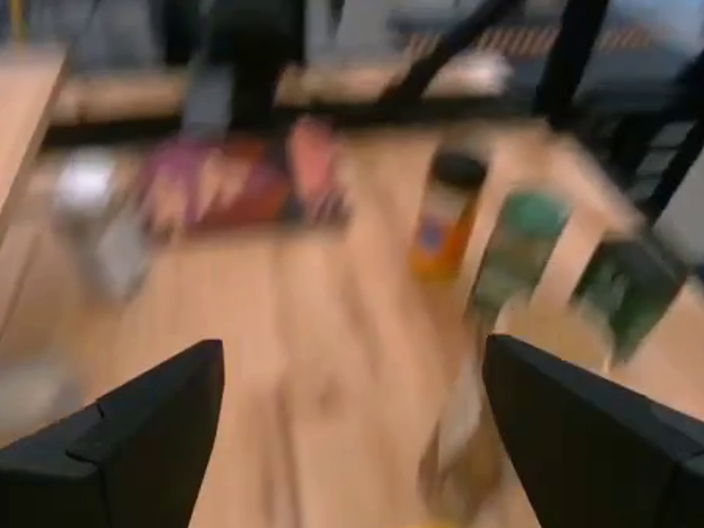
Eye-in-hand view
- Tell me the distance from the camera to pixel [104, 306]. A rough figure will do.
- 0.40 m
- How far from the camera would you say pixel [399, 428] is? A rough figure will do.
- 0.35 m
- Measure pixel [601, 309] to pixel [383, 43], straight line. A rough figure will do.
- 2.61 m
- Now find how far pixel [399, 428] is from pixel [104, 306]. A rough figure will do.
- 0.25 m
